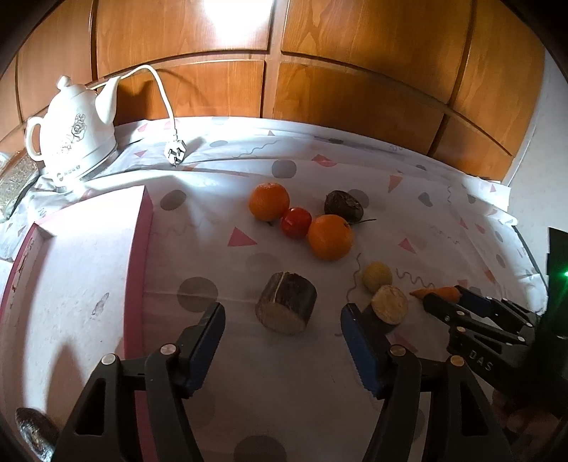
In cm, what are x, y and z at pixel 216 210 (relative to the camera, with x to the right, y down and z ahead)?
(-6.6, -3.7, 20.9)

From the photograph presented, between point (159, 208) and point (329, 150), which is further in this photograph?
point (329, 150)

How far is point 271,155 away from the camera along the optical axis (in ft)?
0.965

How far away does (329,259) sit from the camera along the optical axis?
18.3cm

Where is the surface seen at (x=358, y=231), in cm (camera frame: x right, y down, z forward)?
(8.1, -1.8, 22.4)

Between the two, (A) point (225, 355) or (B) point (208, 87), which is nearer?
(A) point (225, 355)

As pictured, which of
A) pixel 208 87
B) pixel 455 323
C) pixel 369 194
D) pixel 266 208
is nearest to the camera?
pixel 455 323

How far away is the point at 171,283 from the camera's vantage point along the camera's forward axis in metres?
0.150

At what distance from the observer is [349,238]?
0.178m

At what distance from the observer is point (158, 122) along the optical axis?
0.980 feet

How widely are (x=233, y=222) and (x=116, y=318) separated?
0.443 ft

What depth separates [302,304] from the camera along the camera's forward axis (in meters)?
0.127

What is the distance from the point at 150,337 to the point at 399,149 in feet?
1.603

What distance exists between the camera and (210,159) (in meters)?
0.273

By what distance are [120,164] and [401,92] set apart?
0.520 metres

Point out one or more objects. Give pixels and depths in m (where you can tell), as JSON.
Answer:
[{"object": "pink tray", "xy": [137, 270], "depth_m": 0.134}, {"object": "dark round fruit", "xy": [343, 207], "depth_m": 0.217}, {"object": "small yellow fruit", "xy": [377, 276], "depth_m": 0.167}, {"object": "white kettle", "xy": [73, 133]}, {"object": "red tomato", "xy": [295, 222], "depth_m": 0.188}]

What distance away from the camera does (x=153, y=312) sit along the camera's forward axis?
132mm

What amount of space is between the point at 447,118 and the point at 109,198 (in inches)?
24.14
